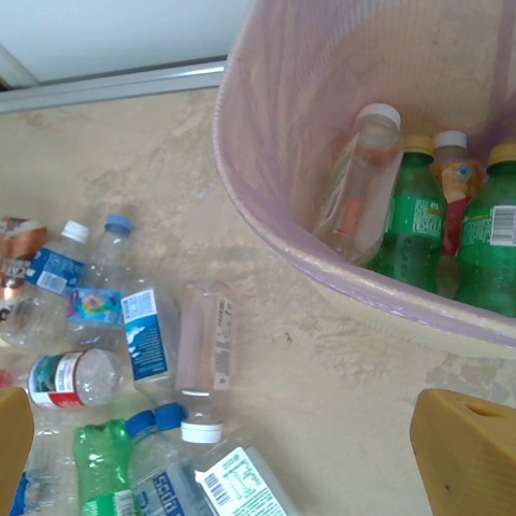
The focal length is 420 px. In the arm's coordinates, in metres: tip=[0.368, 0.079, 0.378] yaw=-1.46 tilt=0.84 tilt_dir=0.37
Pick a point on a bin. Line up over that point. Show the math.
Bin: at (474, 67)
Where the gripper would land: (322, 403)
Offset right in the picture: about 0.149 m
Offset up in the picture: about 0.253 m
Picture right, in the arm's axes = (cos(yaw), sin(yaw)) = (cos(-1.46), sin(-1.46)) = (0.111, -0.994)
Picture up, in the arm's axes = (-sin(yaw), cos(yaw)) = (0.994, 0.111)
Move = offset right * picture right + offset up * picture up = 0.149 * (0.111, -0.994) + 0.253 * (0.994, 0.111) = (0.268, -0.120) m
Target = tip + move = (0.368, 0.079) + (0.268, -0.120) = (0.636, -0.041) m
Distance to move = sqrt(0.268^2 + (-0.120)^2) = 0.294 m
Lined up to begin with (within 0.02 m)? 0.294 >= 0.02, so no
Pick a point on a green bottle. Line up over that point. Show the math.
Green bottle: at (507, 225)
Where the gripper would land: (322, 403)
Offset right in the picture: about 0.153 m
Offset up in the picture: about 0.124 m
Picture right, in the arm's axes = (cos(yaw), sin(yaw)) = (cos(-1.46), sin(-1.46)) = (0.111, -0.994)
Picture up, in the arm's axes = (-sin(yaw), cos(yaw)) = (0.994, 0.111)
Move = offset right * picture right + offset up * picture up = 0.153 * (0.111, -0.994) + 0.124 * (0.994, 0.111) = (0.140, -0.138) m
Target = tip + move = (0.368, 0.079) + (0.140, -0.138) = (0.508, -0.059) m
Distance to move = sqrt(0.140^2 + (-0.138)^2) = 0.197 m
Lined up to begin with (within 0.02 m)? 0.197 >= 0.02, so no
